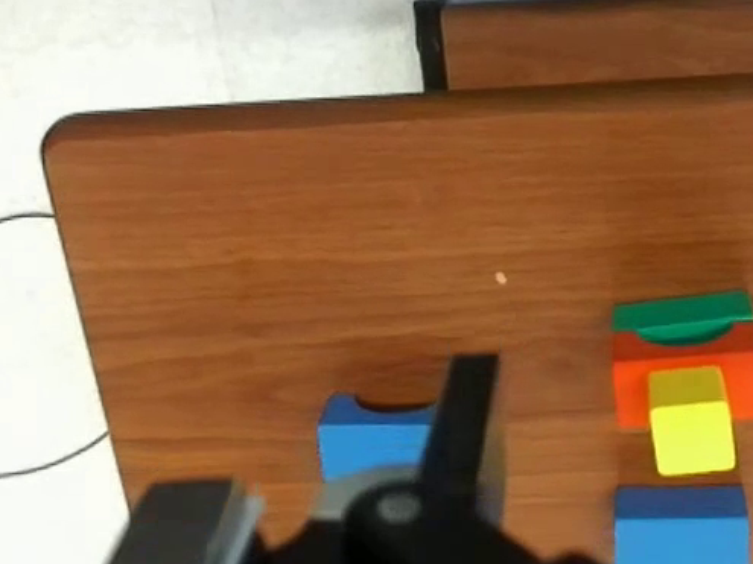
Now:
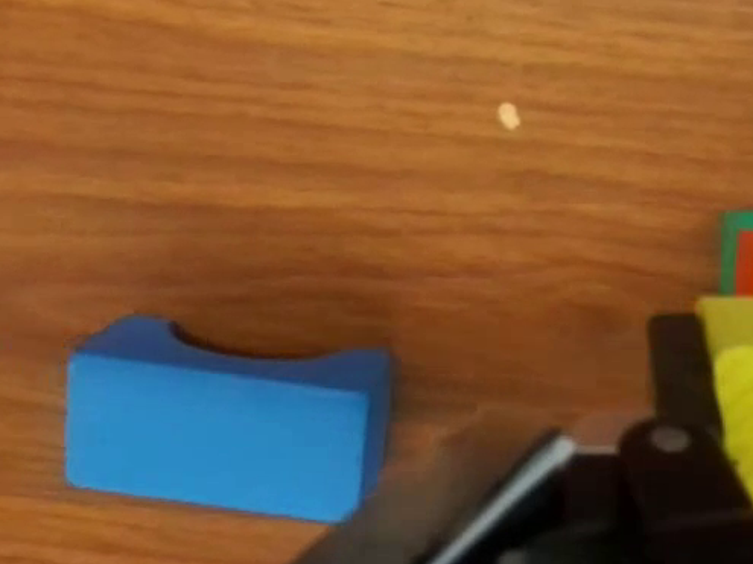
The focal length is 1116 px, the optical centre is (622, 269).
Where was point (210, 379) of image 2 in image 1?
[384, 428]
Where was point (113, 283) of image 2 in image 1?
[323, 381]
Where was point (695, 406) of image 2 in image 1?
on the gripper
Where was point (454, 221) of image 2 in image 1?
[483, 329]
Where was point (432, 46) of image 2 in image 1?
[458, 252]
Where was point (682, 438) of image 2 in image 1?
on the gripper
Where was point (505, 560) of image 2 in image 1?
on the gripper
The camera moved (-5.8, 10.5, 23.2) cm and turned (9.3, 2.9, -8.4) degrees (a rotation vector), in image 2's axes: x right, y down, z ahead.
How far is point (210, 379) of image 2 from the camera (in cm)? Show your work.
Same point in image 1: (384, 428)
Lens distortion: small
Without the rotation = (384, 428) rotated by (-9.3, -2.9, 8.4) degrees = (279, 578)
Shift in y = 578 - 379 = 199 px
Pixels from centre = 578 - 269 = 309 px
Depth = (focal length · move down - pixels from centre · move ahead) / shift = (1116 · 10.5 - 309 · 23.2) / 199 = (11718 - 7168.8) / 199 = 4549.2 / 199 = 22.9 cm
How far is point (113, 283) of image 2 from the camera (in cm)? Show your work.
Same point in image 1: (323, 381)
Lens distortion: small
Without the rotation = (323, 381) rotated by (-9.3, -2.9, 8.4) degrees = (225, 519)
Shift in y = 519 - 283 = 236 px
Pixels from centre = 519 - 269 = 250 px
Depth = (focal length · move down - pixels from centre · move ahead) / shift = (1116 · 10.5 - 250 · 23.2) / 236 = (11718 - 5800) / 236 = 5918 / 236 = 25.1 cm
